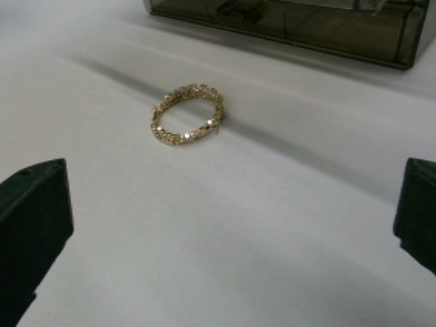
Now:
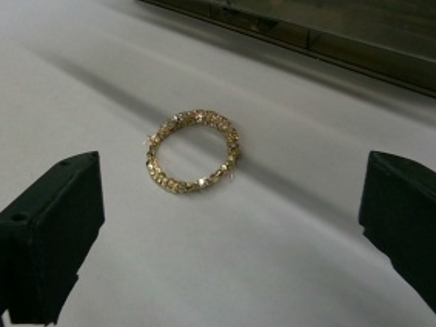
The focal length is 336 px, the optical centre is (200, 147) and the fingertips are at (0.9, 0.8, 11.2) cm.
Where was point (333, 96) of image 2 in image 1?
[305, 71]
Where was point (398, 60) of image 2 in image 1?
[355, 39]
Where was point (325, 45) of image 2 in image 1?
[299, 35]
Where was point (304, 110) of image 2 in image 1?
[280, 82]
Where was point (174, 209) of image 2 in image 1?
[171, 155]
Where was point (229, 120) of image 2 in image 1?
[216, 90]
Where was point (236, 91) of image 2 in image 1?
[226, 72]
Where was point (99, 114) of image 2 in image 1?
[116, 96]
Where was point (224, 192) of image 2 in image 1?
[211, 141]
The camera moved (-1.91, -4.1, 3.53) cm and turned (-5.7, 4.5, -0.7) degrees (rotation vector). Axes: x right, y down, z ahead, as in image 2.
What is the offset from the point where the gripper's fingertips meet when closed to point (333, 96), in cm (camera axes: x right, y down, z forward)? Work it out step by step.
Match in image 1: (305, 71)
Lens distortion: small
Without the rotation = (305, 71) rotated by (5.7, -4.5, 0.7) degrees = (280, 38)
Parallax in y = 38 - 96 = -58 px
Pixels from centre = 38 - 147 = -109 px
Depth = (focal length * move down - pixels from centre * move ahead) / parallax = (336 * (-4.1) - (-109) * 3.53) / (-58) = (-1377.6 - (-384.77)) / (-58) = -992.83 / (-58) = 17.1 cm
Right of the camera = (x - centre x) * depth / focal length = (333 - 200) * 17.1 / 336 = 6.8 cm
Down from the camera = (y - centre y) * depth / focal length = (96 - 147) * 17.1 / 336 = -2.6 cm
From the fingertips = (right, down, depth) - fingertips = (6.8, -2.6, 17.1) - (0.9, 0.8, 11.2) = (5.9, -3.4, 5.9) cm
Is that point where the fingertips would close? no
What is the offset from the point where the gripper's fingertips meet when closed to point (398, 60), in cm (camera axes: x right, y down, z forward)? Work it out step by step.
Match in image 1: (355, 39)
Lens distortion: small
Without the rotation = (355, 39) rotated by (5.7, -4.5, 0.7) degrees = (331, 7)
Parallax in x = 331 - 398 = -67 px
Pixels from centre = 331 - 200 = 131 px
Depth = (focal length * move right - pixels from centre * move ahead) / parallax = (336 * (-1.91) - 131 * 3.53) / (-67) = (-641.76 - 462.43) / (-67) = -1104.19 / (-67) = 16.5 cm
Right of the camera = (x - centre x) * depth / focal length = (398 - 200) * 16.5 / 336 = 9.7 cm
Down from the camera = (y - centre y) * depth / focal length = (60 - 147) * 16.5 / 336 = -4.3 cm
From the fingertips = (right, down, depth) - fingertips = (9.7, -4.3, 16.5) - (0.9, 0.8, 11.2) = (8.8, -5.1, 5.3) cm
Is that point where the fingertips would close? no
